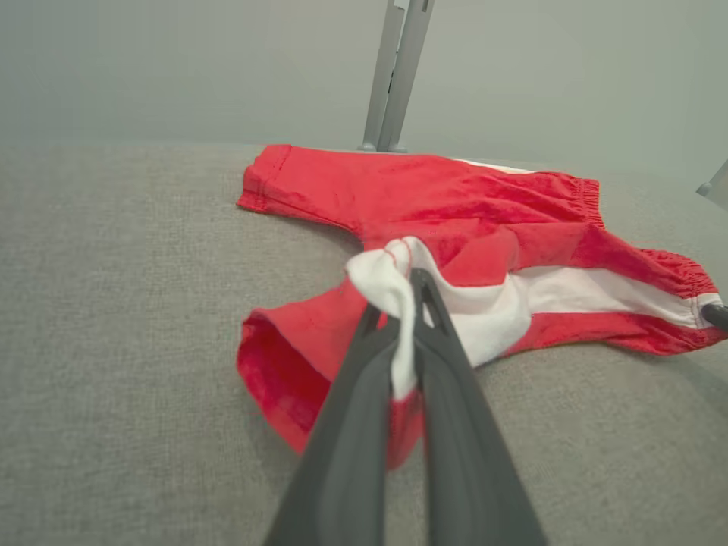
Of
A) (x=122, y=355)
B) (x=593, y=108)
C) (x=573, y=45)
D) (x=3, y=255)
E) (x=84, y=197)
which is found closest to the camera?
(x=122, y=355)

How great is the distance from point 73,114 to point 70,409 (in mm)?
565

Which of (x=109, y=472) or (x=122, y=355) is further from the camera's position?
(x=122, y=355)

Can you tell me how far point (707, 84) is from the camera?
2.522ft

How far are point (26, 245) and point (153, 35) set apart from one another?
431 mm

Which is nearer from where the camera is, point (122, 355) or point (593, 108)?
point (122, 355)

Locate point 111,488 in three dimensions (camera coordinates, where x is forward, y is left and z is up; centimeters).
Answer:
(14.0, 9.2, -7.9)

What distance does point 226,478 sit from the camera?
0.486 feet

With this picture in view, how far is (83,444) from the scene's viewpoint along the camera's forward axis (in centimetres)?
14.8

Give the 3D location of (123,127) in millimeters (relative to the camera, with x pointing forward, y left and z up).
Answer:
(571, 364, 221)

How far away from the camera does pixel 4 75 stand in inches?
19.12

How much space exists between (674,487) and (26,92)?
2.584 feet

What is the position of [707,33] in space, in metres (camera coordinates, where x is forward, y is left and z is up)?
(0.679, -0.715, 0.501)

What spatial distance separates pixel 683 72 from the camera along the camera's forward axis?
735 millimetres

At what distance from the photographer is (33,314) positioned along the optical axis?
18.2 cm

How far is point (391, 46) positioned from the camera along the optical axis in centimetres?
58.6

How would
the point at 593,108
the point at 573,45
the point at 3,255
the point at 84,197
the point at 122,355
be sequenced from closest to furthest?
the point at 122,355 → the point at 3,255 → the point at 84,197 → the point at 573,45 → the point at 593,108

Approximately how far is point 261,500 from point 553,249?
0.684 ft

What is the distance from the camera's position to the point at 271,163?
0.919 ft

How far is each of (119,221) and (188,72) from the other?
41.3 cm

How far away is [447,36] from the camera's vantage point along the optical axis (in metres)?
0.592

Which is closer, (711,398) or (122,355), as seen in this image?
(122,355)

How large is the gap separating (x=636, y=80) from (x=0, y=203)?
1017 millimetres
